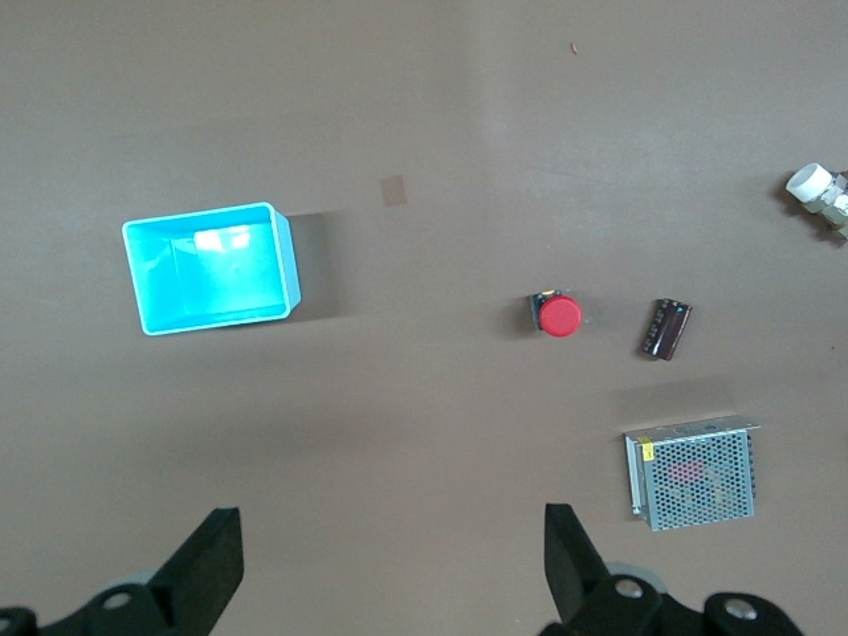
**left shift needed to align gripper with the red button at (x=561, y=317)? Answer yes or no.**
no

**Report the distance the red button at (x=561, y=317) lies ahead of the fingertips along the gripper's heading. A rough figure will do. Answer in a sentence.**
Along the tool axis, the red button at (x=561, y=317) sits beyond the tool tip by 12 inches.

